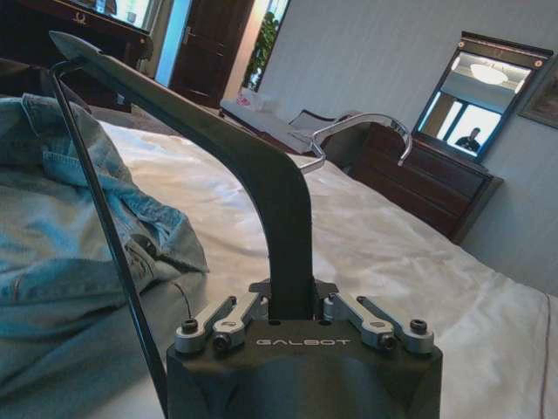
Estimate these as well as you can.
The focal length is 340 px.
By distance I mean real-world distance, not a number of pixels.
The point at 432,188 and the point at 339,214: distance?
Answer:
approx. 2.08 m
Please report the distance between the lens and the point at 339,214.
Answer:
approx. 1.18 m
Find the real distance, not the image one, between the point at 540,44 and the point at 187,34.
Answer:
approx. 4.11 m
